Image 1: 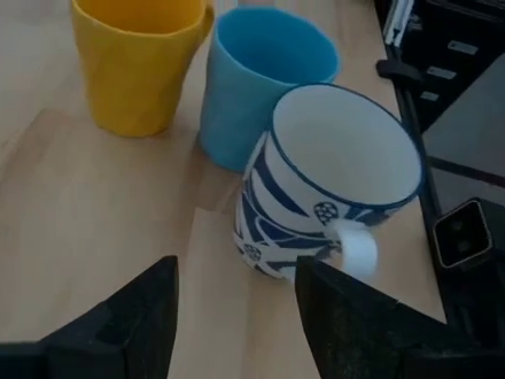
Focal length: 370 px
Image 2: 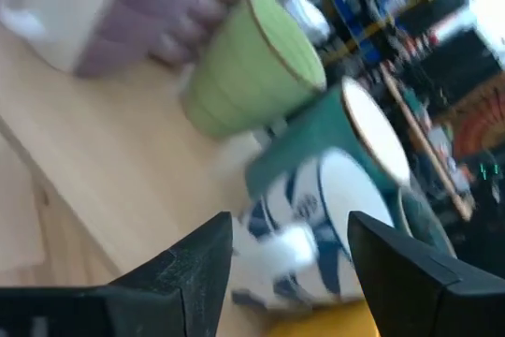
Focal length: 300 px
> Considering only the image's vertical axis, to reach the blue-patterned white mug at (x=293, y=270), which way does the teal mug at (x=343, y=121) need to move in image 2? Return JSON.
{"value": "down"}
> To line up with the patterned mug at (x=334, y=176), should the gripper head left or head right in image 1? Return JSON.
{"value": "right"}
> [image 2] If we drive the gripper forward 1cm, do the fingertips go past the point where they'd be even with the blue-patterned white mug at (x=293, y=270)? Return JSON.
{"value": false}
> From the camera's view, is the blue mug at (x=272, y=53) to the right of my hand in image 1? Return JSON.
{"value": true}
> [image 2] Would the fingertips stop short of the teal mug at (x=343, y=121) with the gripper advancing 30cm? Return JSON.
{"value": false}
